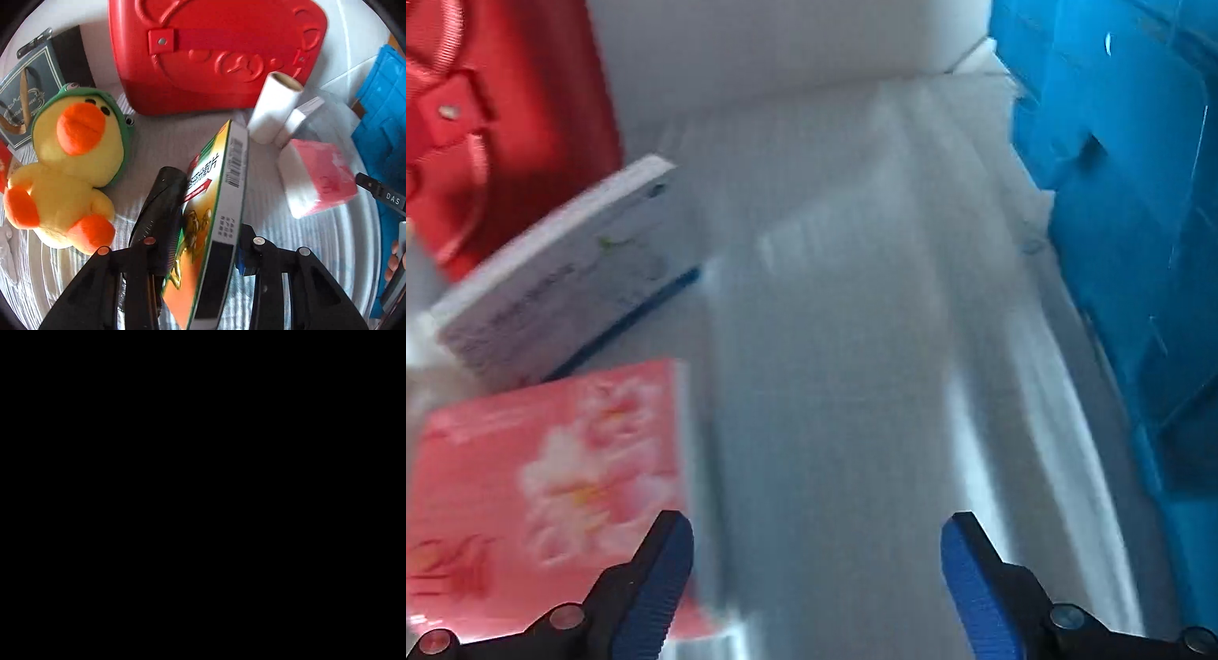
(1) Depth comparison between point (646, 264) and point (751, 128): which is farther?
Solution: That would be point (751, 128).
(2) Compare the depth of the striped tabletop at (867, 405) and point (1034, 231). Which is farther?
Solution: That's point (1034, 231).
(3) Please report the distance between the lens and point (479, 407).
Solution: Looks like 6 inches.
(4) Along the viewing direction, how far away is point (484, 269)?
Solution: Somewhere near 6 inches.
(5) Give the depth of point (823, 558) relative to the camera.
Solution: Close to 6 inches.
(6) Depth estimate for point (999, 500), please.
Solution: The depth is 6 inches.
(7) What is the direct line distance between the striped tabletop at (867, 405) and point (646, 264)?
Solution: They're about 5 inches apart.
